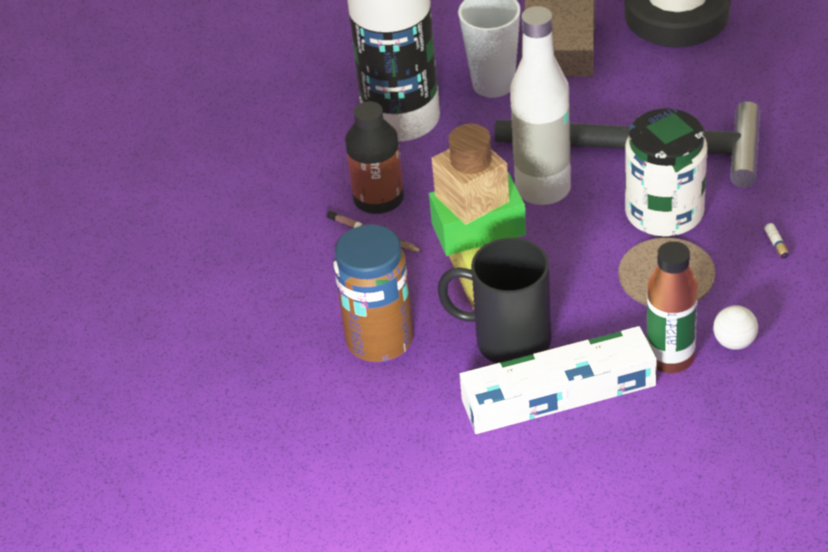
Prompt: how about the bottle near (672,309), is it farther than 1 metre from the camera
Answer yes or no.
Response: yes

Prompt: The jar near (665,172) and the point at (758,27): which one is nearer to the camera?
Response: the jar near (665,172)

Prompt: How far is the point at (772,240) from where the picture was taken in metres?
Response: 1.95 metres

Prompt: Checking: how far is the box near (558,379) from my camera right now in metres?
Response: 1.80 metres

